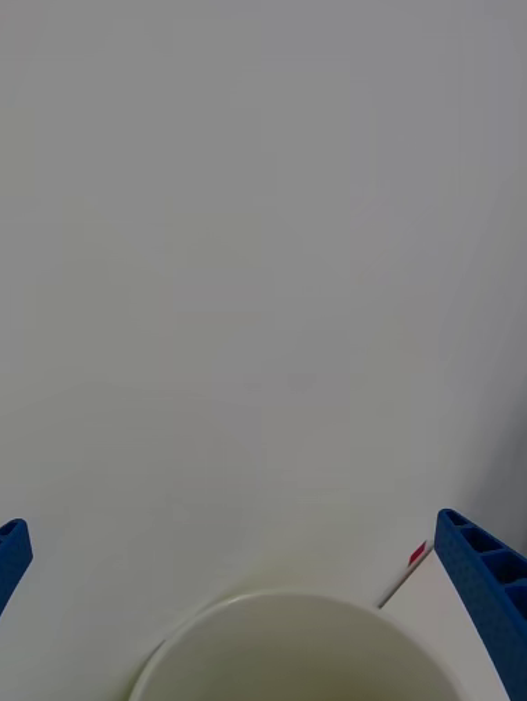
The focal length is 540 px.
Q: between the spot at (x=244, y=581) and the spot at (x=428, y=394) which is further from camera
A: the spot at (x=428, y=394)
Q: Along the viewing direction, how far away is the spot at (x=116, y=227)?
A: ~23.4 centimeters
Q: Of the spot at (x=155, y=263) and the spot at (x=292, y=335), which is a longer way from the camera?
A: the spot at (x=292, y=335)
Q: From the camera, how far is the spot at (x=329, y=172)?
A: ~32.5 centimeters
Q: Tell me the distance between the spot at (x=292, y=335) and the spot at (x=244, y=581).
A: ~19.1 centimeters
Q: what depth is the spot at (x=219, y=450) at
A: ~32.9 centimeters
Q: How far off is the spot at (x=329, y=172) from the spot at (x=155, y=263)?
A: ~13.0 centimeters
